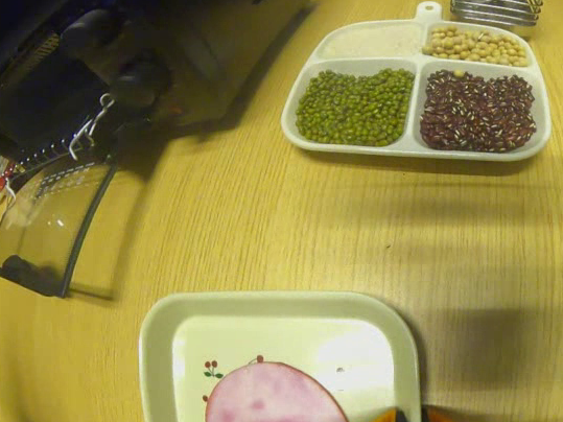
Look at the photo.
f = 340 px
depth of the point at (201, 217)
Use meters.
0.221 m.
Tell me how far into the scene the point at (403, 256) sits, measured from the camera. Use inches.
6.1 in.
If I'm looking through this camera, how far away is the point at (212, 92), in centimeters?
21.1 cm.
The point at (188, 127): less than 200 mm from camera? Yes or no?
No.
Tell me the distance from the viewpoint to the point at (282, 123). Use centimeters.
20.3 cm.
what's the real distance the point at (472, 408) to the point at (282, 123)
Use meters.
0.206 m.
